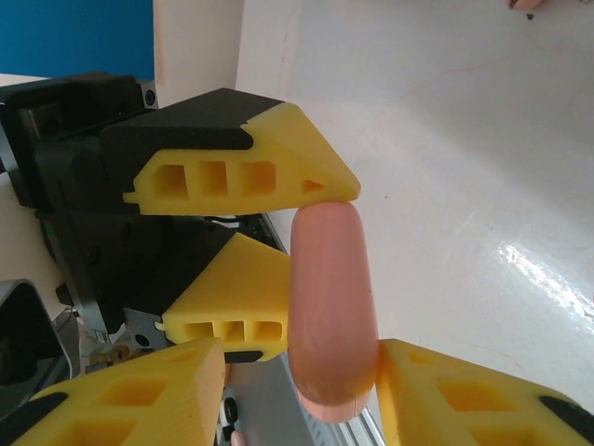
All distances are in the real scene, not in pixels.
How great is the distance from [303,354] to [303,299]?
1.1 centimetres

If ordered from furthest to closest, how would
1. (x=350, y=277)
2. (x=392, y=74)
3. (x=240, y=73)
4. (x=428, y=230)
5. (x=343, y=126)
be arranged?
(x=240, y=73), (x=343, y=126), (x=392, y=74), (x=428, y=230), (x=350, y=277)

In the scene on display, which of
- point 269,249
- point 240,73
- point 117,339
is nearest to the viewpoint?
point 117,339

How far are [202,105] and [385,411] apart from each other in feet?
0.32

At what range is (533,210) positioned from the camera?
164mm

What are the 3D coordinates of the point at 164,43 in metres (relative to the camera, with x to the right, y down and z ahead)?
(-0.221, -0.299, 0.599)

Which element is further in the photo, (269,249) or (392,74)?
(392,74)

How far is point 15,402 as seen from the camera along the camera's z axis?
0.09 metres

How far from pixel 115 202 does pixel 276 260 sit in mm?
68

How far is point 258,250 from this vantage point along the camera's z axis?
157mm

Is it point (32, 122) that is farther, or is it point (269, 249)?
point (269, 249)

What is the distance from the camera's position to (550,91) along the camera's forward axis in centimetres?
15.4

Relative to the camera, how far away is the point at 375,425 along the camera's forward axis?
29.1cm

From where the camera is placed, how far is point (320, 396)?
7.1 centimetres

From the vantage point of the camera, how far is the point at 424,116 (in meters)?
0.22

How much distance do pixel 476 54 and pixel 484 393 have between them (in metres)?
0.18

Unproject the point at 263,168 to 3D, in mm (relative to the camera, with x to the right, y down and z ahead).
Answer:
(-9, -15, 101)

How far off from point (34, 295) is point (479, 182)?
0.635 ft

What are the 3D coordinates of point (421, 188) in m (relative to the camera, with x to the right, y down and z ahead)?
(0.078, -0.022, 0.229)

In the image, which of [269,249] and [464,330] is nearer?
[269,249]

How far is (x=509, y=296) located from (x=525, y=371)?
3.5 centimetres

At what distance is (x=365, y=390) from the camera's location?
0.248 feet

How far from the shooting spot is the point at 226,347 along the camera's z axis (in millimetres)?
131
